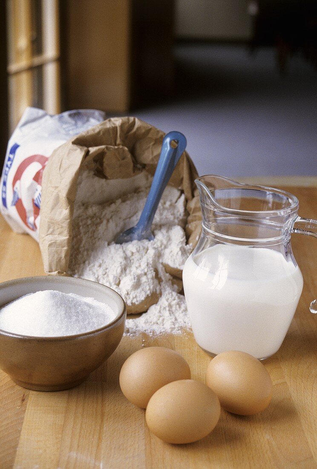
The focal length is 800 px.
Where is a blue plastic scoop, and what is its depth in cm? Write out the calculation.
Position in the image: (157, 187)
Edge pixels: (133, 240), (180, 132)
Span in pixels = sqrt((180 - 133)^2 + (240 - 132)^2) = 118 px
Physical span ≈ 10.8 cm
Depth = focal length * physical span / span in pixels = 800 * 10.8 / 118 = 73.2 cm
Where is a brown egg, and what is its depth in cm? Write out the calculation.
Position in the image: (182, 411)
Edge pixels: (146, 421), (219, 403)
Span in pixels = sqrt((219 - 146)^2 + (421 - 403)^2) = 75 px
Physical span ≈ 5.0 cm
Depth = focal length * physical span / span in pixels = 800 * 5.0 / 75 = 53.3 cm
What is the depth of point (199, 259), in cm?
64.5
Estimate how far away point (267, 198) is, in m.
0.664
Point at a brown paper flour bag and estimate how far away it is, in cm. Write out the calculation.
Position in the image: (110, 163)
Edge pixels: (41, 218), (185, 152)
Span in pixels = sqrt((185 - 41)^2 + (218 - 152)^2) = 158 px
Physical span ≈ 14.9 cm
Depth = focal length * physical span / span in pixels = 800 * 14.9 / 158 = 75.4 cm
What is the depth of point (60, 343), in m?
0.564
